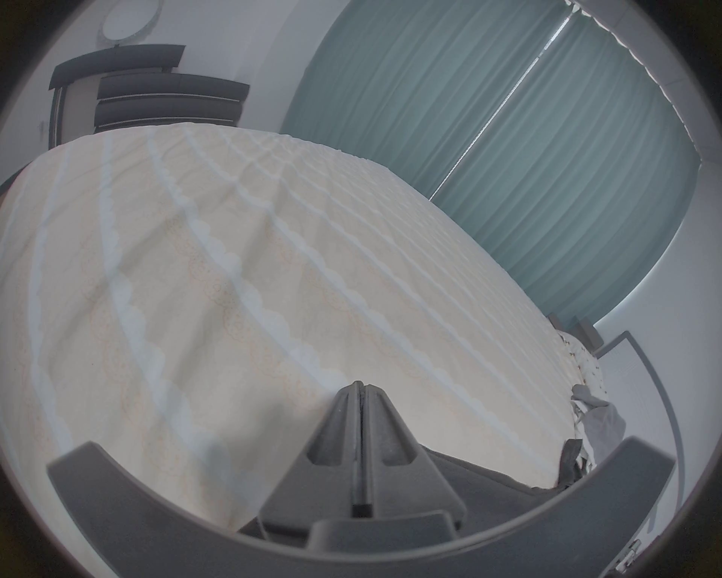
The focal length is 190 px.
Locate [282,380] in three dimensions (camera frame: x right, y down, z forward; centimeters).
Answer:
(-4.6, 5.4, 10.5)

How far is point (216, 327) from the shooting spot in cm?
10.1

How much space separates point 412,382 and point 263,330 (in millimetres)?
123

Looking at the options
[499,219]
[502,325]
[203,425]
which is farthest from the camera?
[499,219]

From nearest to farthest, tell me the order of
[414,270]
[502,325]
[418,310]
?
1. [418,310]
2. [414,270]
3. [502,325]

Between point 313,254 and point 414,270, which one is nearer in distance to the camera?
point 313,254

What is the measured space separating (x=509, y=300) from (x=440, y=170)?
1059 mm

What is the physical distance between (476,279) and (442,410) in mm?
391

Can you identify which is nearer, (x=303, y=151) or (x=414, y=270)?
(x=414, y=270)

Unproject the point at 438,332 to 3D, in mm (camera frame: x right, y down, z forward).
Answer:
(91, 50, 216)

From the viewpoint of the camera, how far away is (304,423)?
0.310 feet

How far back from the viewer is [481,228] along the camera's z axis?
1201 millimetres

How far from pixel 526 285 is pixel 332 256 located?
1616 millimetres

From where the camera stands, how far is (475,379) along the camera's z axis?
0.194 meters

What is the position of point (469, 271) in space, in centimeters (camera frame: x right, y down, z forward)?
(27.6, -4.6, 45.5)

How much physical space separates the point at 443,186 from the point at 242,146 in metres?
1.298

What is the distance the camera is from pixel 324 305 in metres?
0.158

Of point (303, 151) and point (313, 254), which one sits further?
point (303, 151)

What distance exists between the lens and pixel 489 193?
1.077 m

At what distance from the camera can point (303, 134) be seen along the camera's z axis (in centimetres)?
150.8

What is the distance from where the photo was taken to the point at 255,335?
113 mm

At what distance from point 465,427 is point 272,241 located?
25.2cm

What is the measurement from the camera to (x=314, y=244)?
202 millimetres
